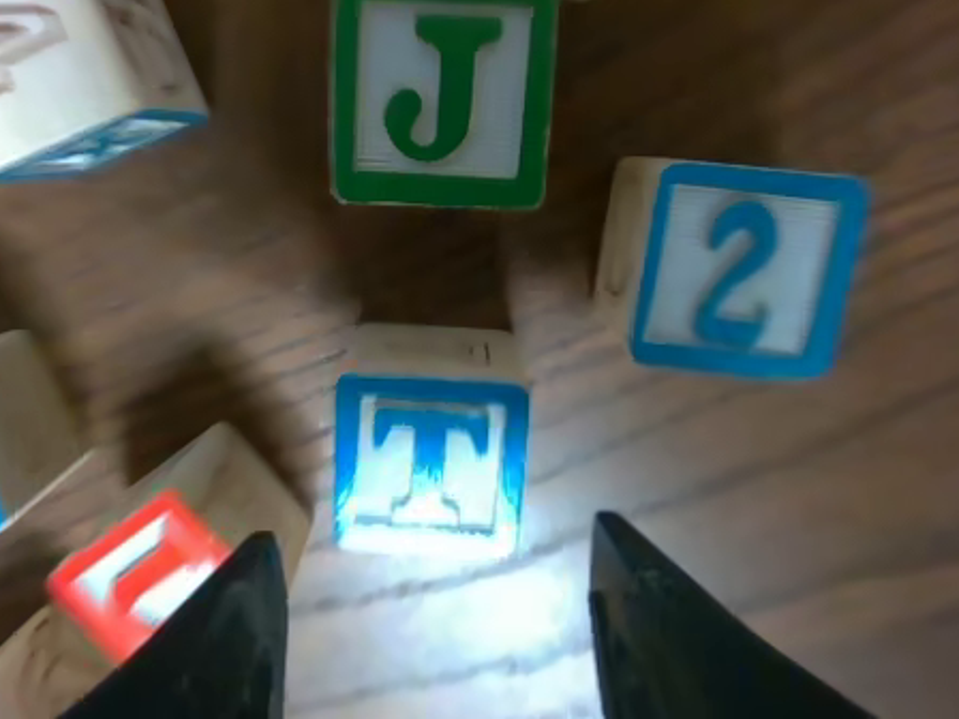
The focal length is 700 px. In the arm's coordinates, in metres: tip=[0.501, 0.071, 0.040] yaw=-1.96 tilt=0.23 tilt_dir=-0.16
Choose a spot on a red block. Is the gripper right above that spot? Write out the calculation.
Red block: at (159, 578)
Spot straight below the gripper: (424, 523)
Error right in the image ≈ -0.045 m
Error up in the image ≈ -0.012 m
Image right, in the arm's axes = (cos(yaw), sin(yaw)) = (cos(-1.96), sin(-1.96)) = (-0.379, -0.925)
Image up, in the arm's axes = (-sin(yaw), cos(yaw)) = (0.925, -0.379)
Move = error right · image right + error up · image up = -0.045 · (-0.379, -0.925) + (-0.012) · (0.925, -0.379) = (0.006, 0.046) m
Goal = tip + move = (0.501, 0.071) + (0.006, 0.046) = (0.507, 0.117) m
Length of the move = √(0.006² + 0.046²) = 0.046 m
Lined up (within 0.02 m)? 0.046 ≥ 0.02, so no
